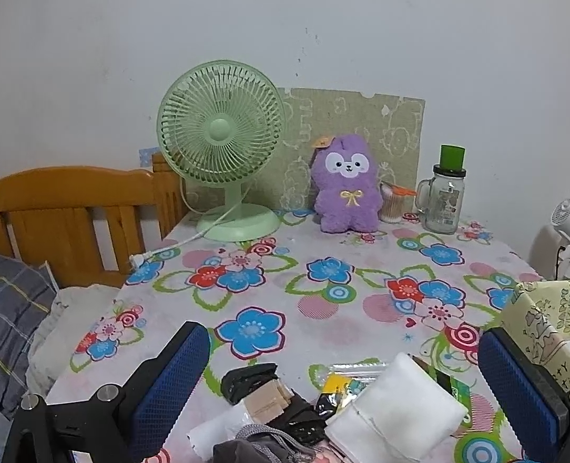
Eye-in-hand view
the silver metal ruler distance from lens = No silver metal ruler in this image
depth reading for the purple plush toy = 62.5 centimetres
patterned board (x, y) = (x=391, y=127)
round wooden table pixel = No round wooden table visible
